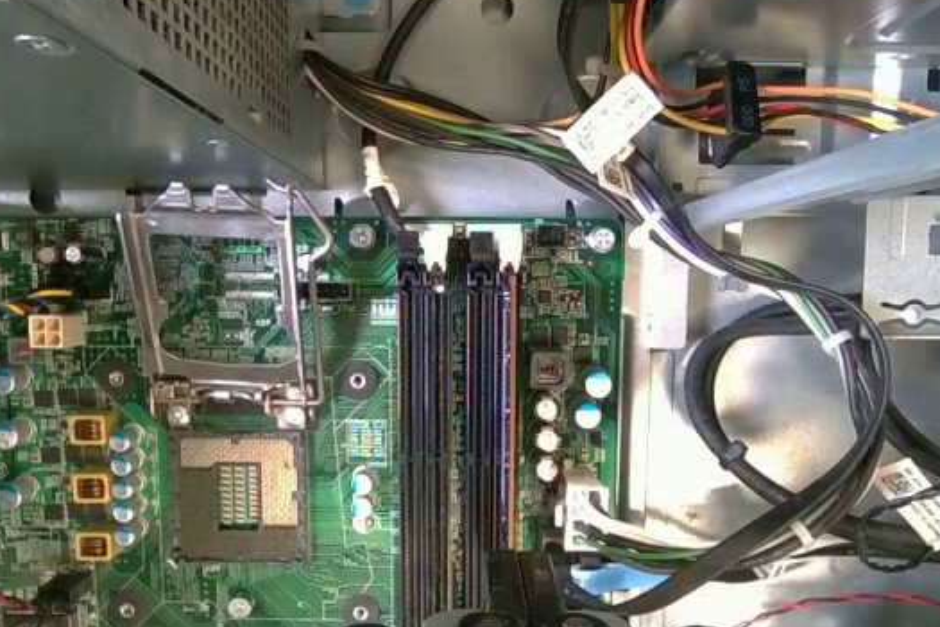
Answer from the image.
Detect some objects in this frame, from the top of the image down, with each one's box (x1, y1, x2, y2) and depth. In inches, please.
- black cable clip: [707, 61, 763, 168]; 7.5 in
- metal CPU socket bracket: [118, 181, 333, 428]; 8.5 in
- silver capacitor: [534, 394, 560, 423]; 8.1 in
- silver capacitor: [534, 425, 562, 455]; 8.2 in
- silver capacitor: [109, 450, 145, 477]; 8.4 in
- silver capacitor: [113, 473, 145, 500]; 8.5 in

